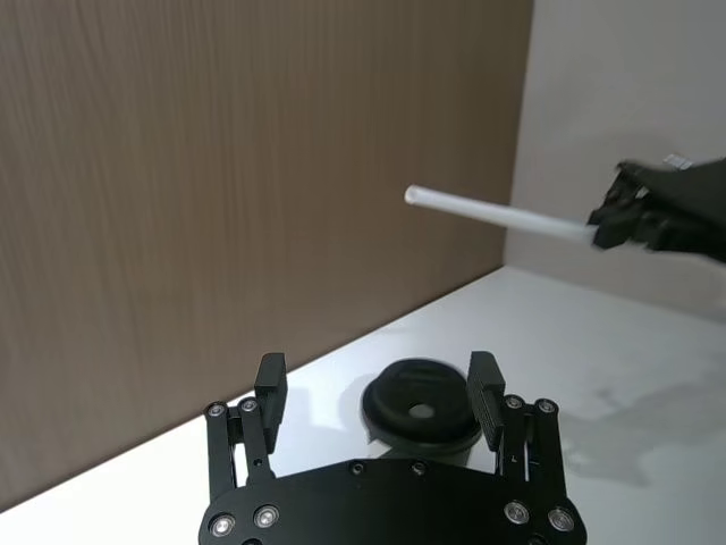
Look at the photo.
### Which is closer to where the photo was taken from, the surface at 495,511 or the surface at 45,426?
surface at 495,511

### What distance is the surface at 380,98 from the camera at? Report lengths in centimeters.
48.2

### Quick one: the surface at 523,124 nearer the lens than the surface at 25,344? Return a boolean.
False

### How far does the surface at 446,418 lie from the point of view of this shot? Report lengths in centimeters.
29.1

